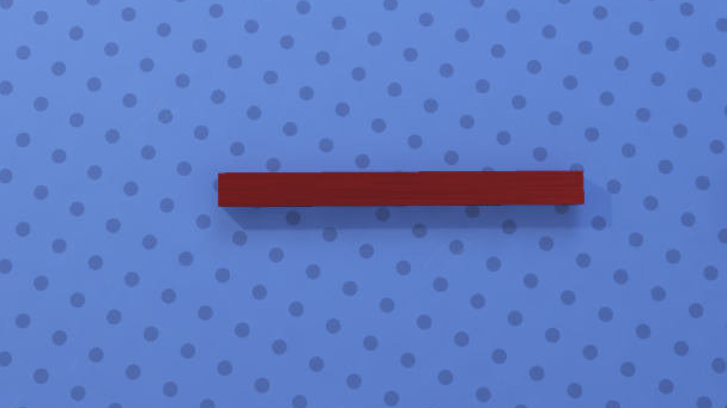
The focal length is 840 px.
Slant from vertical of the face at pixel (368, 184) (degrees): 90 degrees
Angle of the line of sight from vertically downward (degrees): 3 degrees
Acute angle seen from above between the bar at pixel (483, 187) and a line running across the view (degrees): 0 degrees
